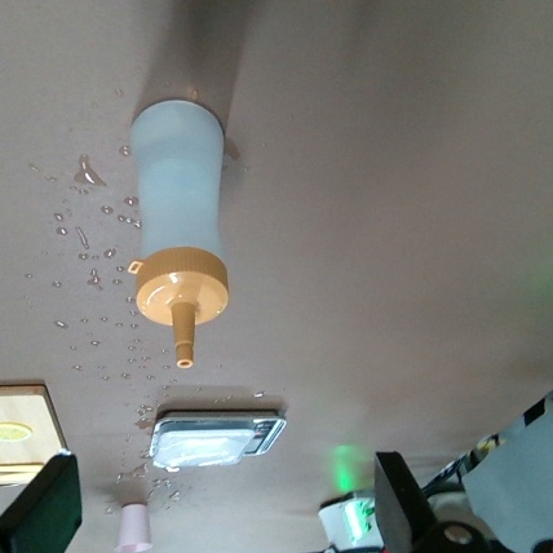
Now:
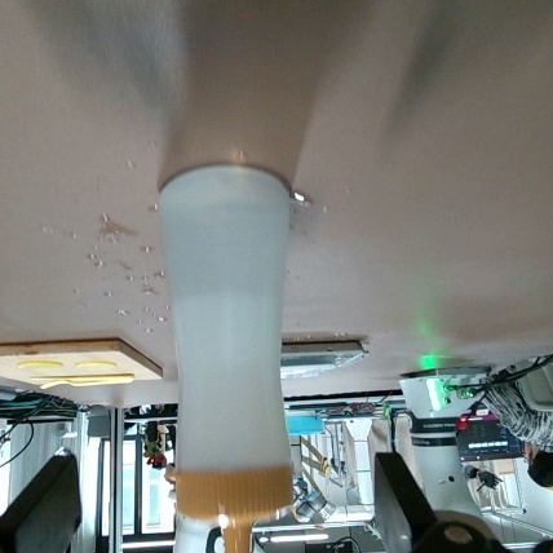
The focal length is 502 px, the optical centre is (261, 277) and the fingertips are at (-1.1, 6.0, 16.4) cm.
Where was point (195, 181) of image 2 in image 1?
[162, 108]
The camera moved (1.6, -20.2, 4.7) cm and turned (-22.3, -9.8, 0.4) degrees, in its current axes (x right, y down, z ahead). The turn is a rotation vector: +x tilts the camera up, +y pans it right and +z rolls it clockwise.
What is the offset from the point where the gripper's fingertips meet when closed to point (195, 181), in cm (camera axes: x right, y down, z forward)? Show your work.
In image 1: (162, 108)
Lens distortion: small
Corrected for the turn = (162, 108) rotated by (22.3, 9.8, -0.4) degrees = (235, -150)
Parallax in y = -150 - 181 = -331 px
Pixels from centre = -150 - 277 = -427 px
Depth = (focal length * move down - pixels from centre * move ahead) / parallax = (502 * (-20.2) - (-427) * 4.7) / (-331) = (-10140.4 - (-2006.9)) / (-331) = -8133.5 / (-331) = 24.6 cm
Right of the camera = (x - centre x) * depth / focal length = (195 - 261) * 24.6 / 502 = -3.2 cm
Down from the camera = (y - centre y) * depth / focal length = (181 - 277) * 24.6 / 502 = -4.7 cm
Offset = (right, down, depth) - fingertips = (-3.2, -4.7, 24.6) - (-1.1, 6.0, 16.4) = (-2.1, -10.7, 8.2) cm
Would closing now pinch that exact spot? no
